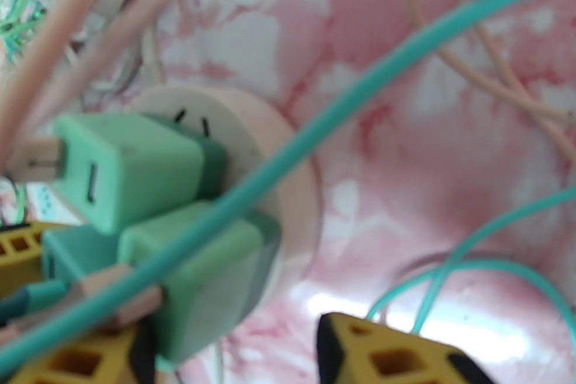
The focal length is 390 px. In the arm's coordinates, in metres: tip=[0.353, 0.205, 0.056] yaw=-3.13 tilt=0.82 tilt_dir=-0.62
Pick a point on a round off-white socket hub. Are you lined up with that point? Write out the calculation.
Round off-white socket hub: pixel (252, 131)
Going straight down, the gripper lands at: (350, 271)
Offset right in the picture: about -0.023 m
Offset up in the picture: about 0.051 m
Picture right, in the arm's axes = (cos(yaw), sin(yaw)) = (cos(-3.13), sin(-3.13)) = (-1.000, -0.012)
Picture up, in the arm's axes = (-sin(yaw), cos(yaw)) = (0.012, -1.000)
Move = offset right * picture right + offset up * picture up = -0.023 * (-1.000, -0.012) + 0.051 * (0.012, -1.000) = (0.024, -0.051) m
Goal = tip + move = (0.353, 0.205) + (0.024, -0.051) = (0.377, 0.154) m
Length of the move = sqrt(0.024^2 + (-0.051)^2) = 0.056 m
Lined up (within 0.02 m)? 0.056 >= 0.02, so no
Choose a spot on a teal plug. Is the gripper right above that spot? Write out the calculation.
Teal plug: pixel (130, 169)
Going straight down, the gripper lands at: (350, 271)
Offset right in the picture: about -0.028 m
Offset up in the picture: about 0.042 m
Picture right, in the arm's axes = (cos(yaw), sin(yaw)) = (cos(-3.13), sin(-3.13)) = (-1.000, -0.012)
Picture up, in the arm's axes = (-sin(yaw), cos(yaw)) = (0.012, -1.000)
Move = offset right * picture right + offset up * picture up = -0.028 * (-1.000, -0.012) + 0.042 * (0.012, -1.000) = (0.029, -0.042) m
Goal = tip + move = (0.353, 0.205) + (0.029, -0.042) = (0.382, 0.163) m
Length of the move = sqrt(0.029^2 + (-0.042)^2) = 0.051 m
Lined up (within 0.02 m)? 0.051 >= 0.02, so no
